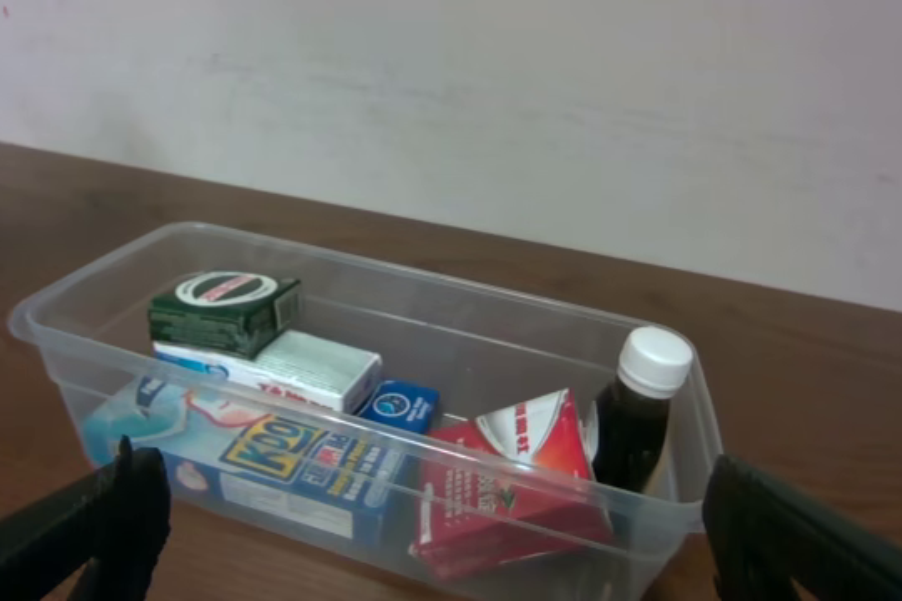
L/R of the white box at (x=309, y=366) w.r.t. gripper: Left
forward reach from fingertips to the white box at (x=309, y=366): 7.2 inches
